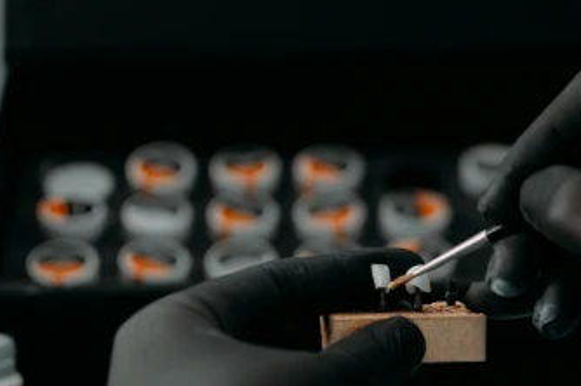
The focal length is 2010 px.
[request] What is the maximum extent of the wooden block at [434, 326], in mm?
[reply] 70 millimeters
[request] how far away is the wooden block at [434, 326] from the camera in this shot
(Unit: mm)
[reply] 863 millimeters
